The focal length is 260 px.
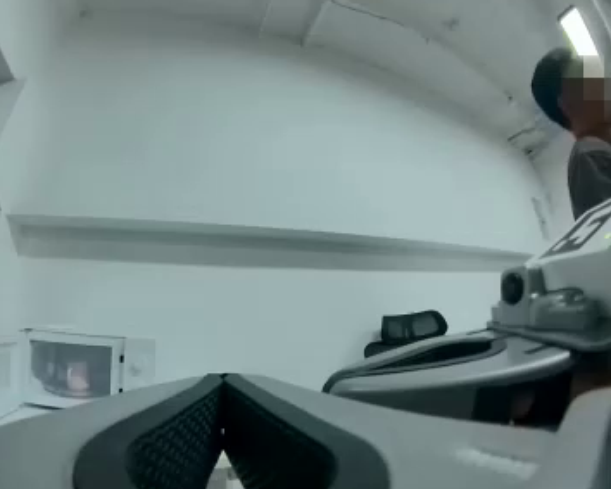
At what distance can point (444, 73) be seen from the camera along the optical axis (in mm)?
2192

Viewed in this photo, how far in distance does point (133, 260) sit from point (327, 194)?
1.01 m

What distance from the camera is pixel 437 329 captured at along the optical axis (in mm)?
1488

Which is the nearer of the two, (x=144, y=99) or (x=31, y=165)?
(x=31, y=165)

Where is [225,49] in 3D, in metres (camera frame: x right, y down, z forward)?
(-0.459, -1.323, 1.455)

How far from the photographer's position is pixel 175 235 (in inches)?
43.98

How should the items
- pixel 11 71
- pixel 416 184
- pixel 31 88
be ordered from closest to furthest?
pixel 11 71 < pixel 31 88 < pixel 416 184

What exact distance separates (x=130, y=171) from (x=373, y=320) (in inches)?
57.90

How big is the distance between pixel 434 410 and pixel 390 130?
6.711 ft

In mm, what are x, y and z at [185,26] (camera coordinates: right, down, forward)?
(-741, -1578, 1399)

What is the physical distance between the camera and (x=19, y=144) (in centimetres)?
68.2

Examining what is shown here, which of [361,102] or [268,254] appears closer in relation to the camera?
[268,254]

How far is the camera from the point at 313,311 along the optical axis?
1.33m

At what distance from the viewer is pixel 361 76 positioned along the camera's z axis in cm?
196.6

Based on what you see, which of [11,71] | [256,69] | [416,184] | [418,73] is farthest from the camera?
[418,73]

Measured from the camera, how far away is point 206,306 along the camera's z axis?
1.10 metres

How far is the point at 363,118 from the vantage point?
1749 millimetres

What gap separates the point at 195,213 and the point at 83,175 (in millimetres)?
551

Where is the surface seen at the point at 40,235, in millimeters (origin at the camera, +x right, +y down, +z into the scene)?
(-1215, -48, 809)

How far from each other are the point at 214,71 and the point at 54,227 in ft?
4.18

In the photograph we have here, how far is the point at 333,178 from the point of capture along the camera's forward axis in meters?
1.42

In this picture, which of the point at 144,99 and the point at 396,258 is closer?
the point at 144,99

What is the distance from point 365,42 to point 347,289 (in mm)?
1933
